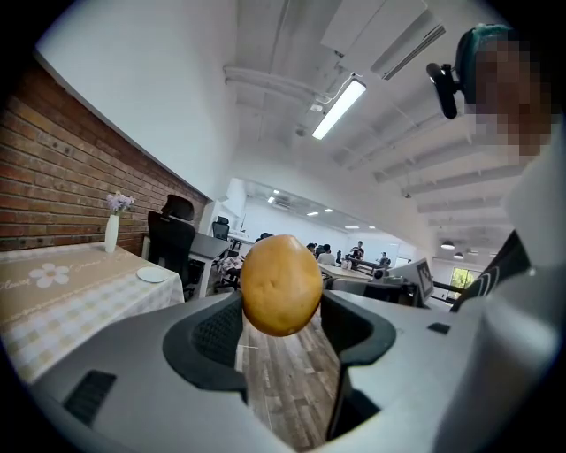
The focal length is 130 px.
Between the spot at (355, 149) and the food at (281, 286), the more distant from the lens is the spot at (355, 149).
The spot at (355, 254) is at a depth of 4.2 m.
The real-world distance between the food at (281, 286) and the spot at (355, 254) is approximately 4.9 m.
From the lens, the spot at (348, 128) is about 2.1 m away.
